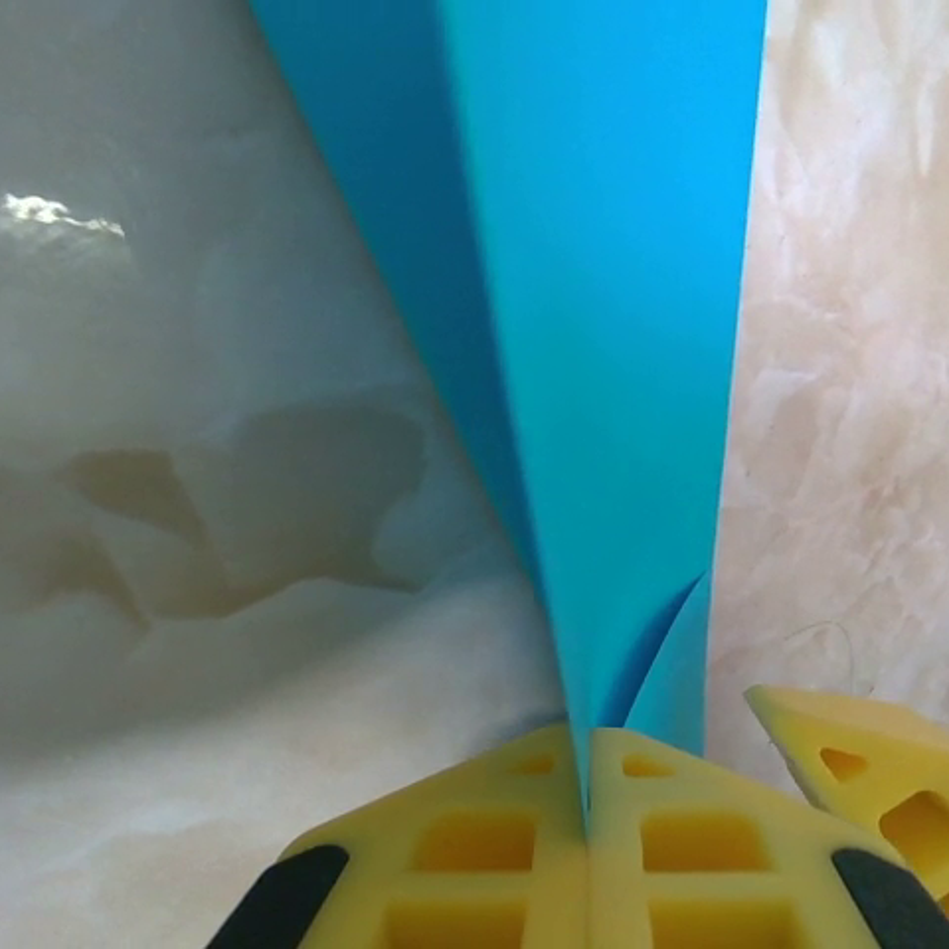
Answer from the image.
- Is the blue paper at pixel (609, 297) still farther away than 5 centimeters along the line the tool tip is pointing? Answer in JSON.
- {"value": false}
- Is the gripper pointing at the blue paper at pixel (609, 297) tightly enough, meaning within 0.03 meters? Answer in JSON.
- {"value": false}
